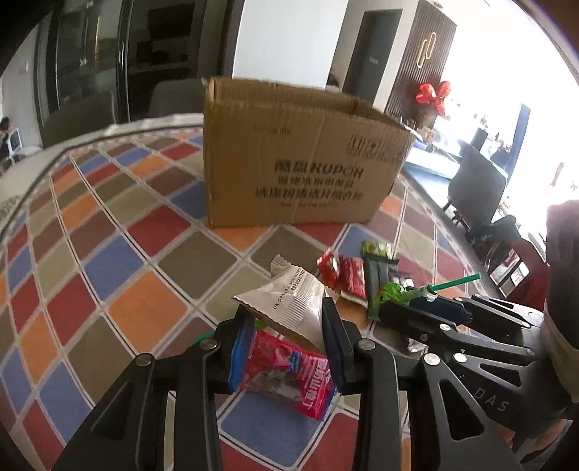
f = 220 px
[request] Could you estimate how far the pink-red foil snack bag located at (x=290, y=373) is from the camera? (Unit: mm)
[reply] 153 millimetres.
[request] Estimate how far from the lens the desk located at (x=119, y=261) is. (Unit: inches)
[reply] 8 inches.
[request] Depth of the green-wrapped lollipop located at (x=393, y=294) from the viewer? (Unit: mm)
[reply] 144 millimetres.
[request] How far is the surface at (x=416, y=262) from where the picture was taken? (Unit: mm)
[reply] 283 millimetres.
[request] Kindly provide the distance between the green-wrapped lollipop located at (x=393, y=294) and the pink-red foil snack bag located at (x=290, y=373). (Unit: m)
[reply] 0.10 metres.
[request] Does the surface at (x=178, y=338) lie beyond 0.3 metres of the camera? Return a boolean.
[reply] False
